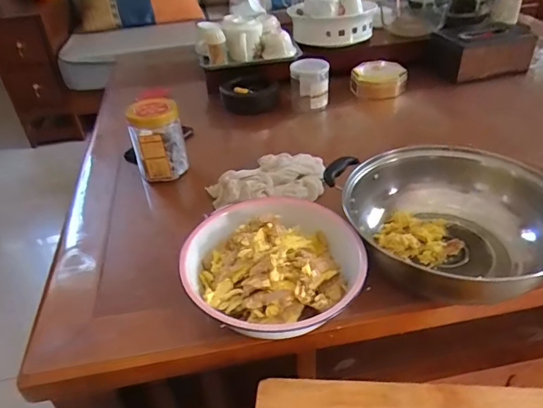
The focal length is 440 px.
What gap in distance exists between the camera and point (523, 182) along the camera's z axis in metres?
0.544

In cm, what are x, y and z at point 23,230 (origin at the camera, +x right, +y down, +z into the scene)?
(-100.1, 10.5, 174.0)

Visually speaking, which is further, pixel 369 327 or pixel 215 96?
pixel 215 96

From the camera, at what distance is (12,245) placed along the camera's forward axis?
1782mm

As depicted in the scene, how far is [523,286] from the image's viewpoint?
0.480 m

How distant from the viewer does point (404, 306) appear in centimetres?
53.1

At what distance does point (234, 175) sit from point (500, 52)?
2.482 ft

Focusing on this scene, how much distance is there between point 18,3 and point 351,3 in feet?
4.339

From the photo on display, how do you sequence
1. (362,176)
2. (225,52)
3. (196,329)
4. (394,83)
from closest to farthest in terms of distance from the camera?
1. (196,329)
2. (362,176)
3. (394,83)
4. (225,52)

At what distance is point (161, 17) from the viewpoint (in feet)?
7.175

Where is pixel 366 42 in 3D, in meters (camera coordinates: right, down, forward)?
(0.254, -0.431, 1.170)

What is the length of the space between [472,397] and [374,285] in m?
0.150

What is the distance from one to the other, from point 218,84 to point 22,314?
0.888 metres

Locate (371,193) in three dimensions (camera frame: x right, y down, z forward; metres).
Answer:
(0.146, -0.015, 0.639)

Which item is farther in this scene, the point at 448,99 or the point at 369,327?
the point at 448,99

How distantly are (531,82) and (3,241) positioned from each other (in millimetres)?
1933

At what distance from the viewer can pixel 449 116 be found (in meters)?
1.086

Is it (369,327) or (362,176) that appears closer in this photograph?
(369,327)

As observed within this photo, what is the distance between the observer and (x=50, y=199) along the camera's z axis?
1.664 metres

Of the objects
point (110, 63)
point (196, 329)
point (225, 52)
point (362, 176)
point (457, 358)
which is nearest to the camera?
point (196, 329)

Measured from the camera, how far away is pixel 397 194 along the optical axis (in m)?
0.658

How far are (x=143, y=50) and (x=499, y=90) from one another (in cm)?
123.8

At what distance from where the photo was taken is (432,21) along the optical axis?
119.2cm
